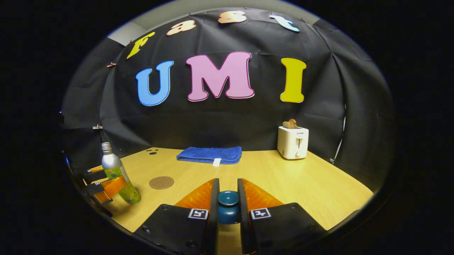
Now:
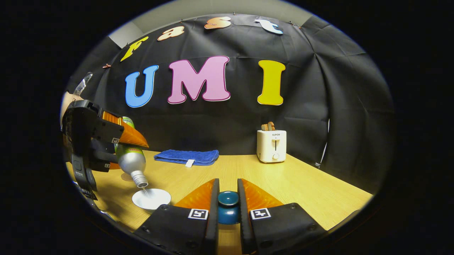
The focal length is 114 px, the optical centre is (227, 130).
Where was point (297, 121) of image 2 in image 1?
[316, 118]
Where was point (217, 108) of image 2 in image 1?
[241, 105]
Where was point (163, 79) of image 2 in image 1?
[180, 76]
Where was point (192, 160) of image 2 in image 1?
[219, 159]
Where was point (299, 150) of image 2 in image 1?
[317, 147]
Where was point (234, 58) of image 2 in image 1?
[256, 54]
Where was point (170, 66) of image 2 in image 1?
[187, 61]
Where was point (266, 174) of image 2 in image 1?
[289, 171]
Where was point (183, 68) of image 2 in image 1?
[202, 64]
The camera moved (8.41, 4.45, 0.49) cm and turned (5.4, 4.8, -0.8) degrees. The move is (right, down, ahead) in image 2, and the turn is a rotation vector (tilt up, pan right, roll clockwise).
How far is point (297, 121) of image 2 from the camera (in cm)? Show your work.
Same point in image 1: (316, 118)
Lens distortion: too large to triangulate
Depth by eye ~ 59.5 cm
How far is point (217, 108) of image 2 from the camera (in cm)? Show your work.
Same point in image 1: (241, 105)
Lens distortion: too large to triangulate
Depth by eye ~ 64.3 cm
